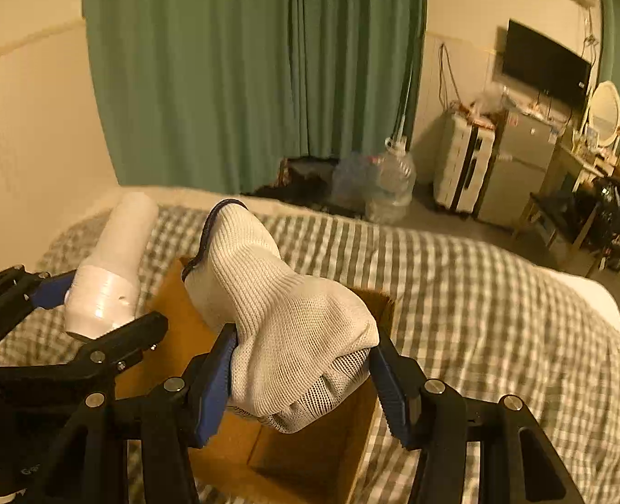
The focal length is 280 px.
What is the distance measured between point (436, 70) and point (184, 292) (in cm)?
202.7

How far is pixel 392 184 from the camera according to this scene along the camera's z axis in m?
1.521

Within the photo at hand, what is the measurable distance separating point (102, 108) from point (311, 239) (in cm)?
73.8

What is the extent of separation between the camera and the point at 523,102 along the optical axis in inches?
52.21

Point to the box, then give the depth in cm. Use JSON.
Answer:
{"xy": [305, 463], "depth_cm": 22.9}

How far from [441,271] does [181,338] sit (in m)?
0.317

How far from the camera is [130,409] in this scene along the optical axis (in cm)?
6.0

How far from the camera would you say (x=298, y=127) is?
2.014m

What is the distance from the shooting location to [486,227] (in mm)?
1664

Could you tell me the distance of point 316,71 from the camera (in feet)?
5.656

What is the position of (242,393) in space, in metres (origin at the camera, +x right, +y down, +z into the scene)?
(-0.026, 0.054, 0.096)

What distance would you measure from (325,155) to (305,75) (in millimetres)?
684

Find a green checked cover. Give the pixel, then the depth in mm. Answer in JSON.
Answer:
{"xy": [488, 298], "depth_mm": 282}

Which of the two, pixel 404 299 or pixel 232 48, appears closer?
pixel 404 299

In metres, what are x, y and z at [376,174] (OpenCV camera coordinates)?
(0.386, -0.449, 1.552)

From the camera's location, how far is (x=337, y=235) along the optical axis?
36.4cm

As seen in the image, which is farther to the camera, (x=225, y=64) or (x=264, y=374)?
(x=225, y=64)

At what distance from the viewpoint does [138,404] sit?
6.3 cm

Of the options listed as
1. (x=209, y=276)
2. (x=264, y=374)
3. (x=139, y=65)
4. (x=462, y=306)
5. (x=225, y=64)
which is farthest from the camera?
(x=225, y=64)
